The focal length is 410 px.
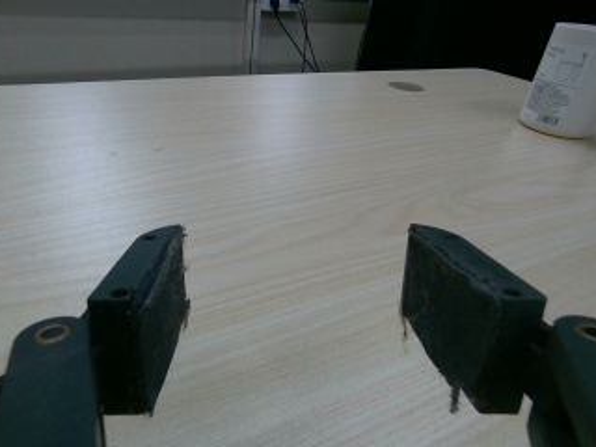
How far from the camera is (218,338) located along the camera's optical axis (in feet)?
0.517

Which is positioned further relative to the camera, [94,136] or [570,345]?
[94,136]

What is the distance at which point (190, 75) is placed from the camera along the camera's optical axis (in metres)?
1.569

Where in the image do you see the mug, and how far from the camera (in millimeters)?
(576, 79), 397 millimeters

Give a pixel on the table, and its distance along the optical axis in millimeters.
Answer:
(297, 280), 194 millimeters

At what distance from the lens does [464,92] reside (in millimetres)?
565

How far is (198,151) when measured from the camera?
0.990 feet

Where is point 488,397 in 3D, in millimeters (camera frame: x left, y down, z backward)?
(-34, 31, -75)

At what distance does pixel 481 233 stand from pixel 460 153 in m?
0.133

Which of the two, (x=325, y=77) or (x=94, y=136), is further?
(x=325, y=77)

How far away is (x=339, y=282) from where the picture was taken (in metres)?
0.197

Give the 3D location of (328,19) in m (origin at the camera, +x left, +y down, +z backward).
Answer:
(-0.122, -0.836, -1.668)

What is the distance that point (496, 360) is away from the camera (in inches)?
2.89

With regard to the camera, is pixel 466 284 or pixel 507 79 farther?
pixel 507 79

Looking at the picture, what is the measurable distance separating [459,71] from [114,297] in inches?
28.71

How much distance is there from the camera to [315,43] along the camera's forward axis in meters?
1.702

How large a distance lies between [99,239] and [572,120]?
44.0cm

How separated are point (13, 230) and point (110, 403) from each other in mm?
172

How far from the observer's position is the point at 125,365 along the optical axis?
0.067 m
